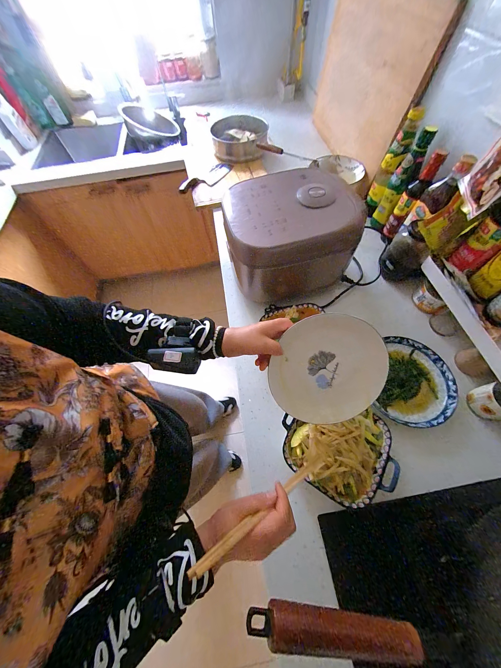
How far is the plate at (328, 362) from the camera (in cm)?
39.1
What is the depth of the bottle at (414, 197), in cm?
60.9
